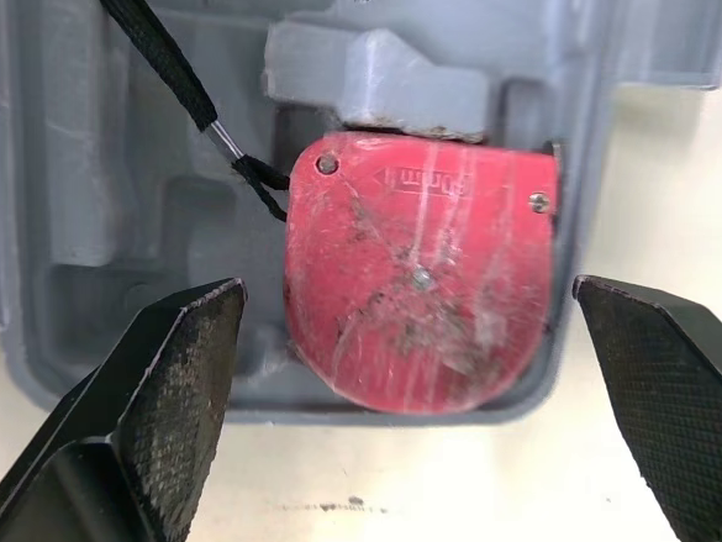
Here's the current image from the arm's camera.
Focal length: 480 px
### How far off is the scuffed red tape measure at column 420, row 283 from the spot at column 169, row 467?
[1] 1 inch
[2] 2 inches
2

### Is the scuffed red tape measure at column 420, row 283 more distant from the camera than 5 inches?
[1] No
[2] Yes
1

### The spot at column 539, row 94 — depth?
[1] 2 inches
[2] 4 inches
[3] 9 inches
2

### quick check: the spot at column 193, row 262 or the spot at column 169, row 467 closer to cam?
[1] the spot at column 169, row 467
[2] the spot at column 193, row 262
1

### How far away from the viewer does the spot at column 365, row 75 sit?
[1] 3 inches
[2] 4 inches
2

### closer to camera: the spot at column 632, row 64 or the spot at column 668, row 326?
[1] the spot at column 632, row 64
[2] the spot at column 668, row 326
2

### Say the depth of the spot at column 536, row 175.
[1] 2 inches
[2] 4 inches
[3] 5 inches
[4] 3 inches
2

